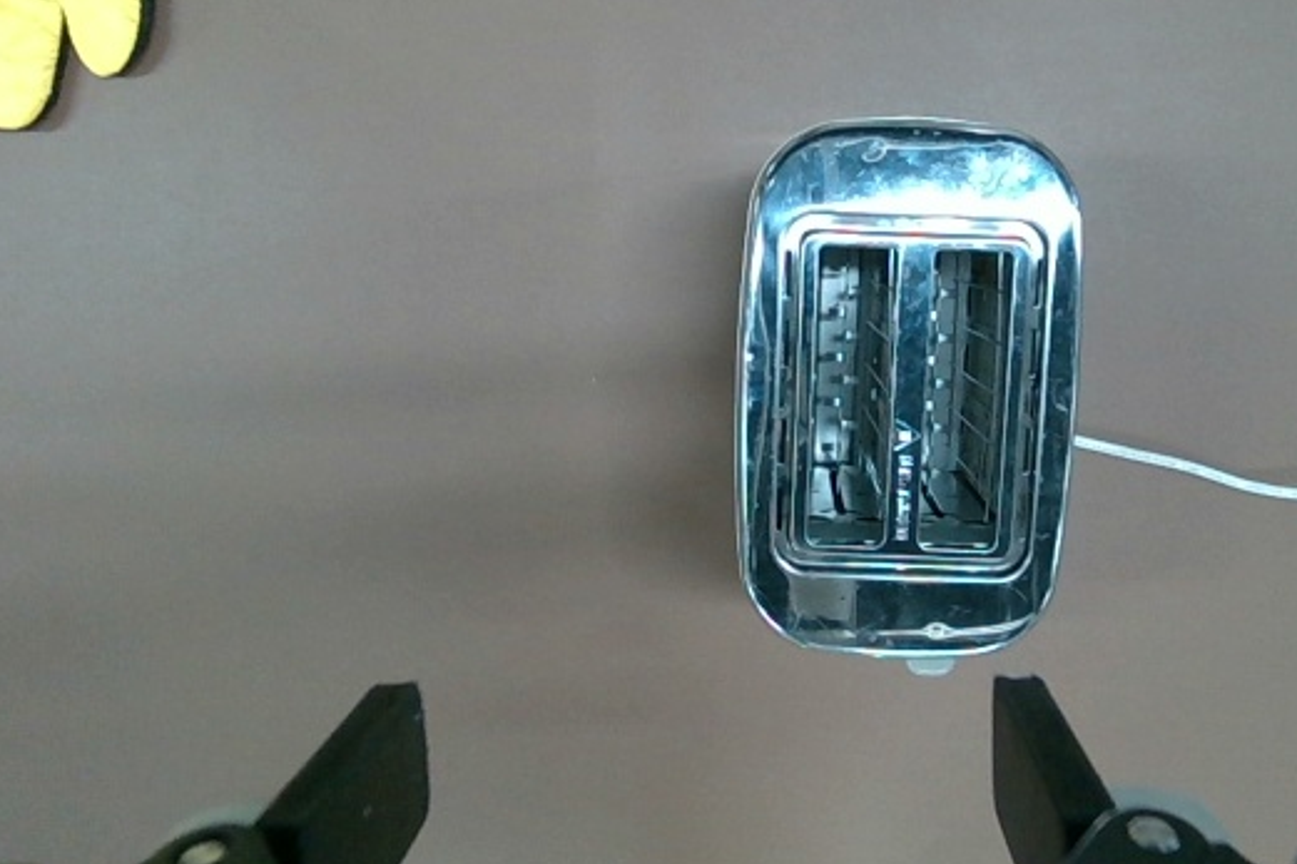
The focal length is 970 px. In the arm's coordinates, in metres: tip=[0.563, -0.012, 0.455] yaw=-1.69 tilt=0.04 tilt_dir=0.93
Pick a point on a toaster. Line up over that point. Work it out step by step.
Toaster: at (912, 389)
Going straight down, the gripper lands at: (764, 416)
Error right in the image ≈ 0.069 m
Error up in the image ≈ 0.009 m
Image right, in the arm's axes = (cos(yaw), sin(yaw)) = (cos(-1.69), sin(-1.69)) = (-0.119, -0.993)
Image up, in the arm's axes = (-sin(yaw), cos(yaw)) = (0.993, -0.119)
Move = error right × image right + error up × image up = 0.069 × (-0.119, -0.993) + 0.009 × (0.993, -0.119) = (0.001, -0.070) m
New position = tip + move = (0.563, -0.012) + (0.001, -0.070) = (0.564, -0.082) m
Length of the move = √(0.001² + (-0.070)²) = 0.070 m
Already lined up (within 0.02 m)? 0.070 ≥ 0.02, so no
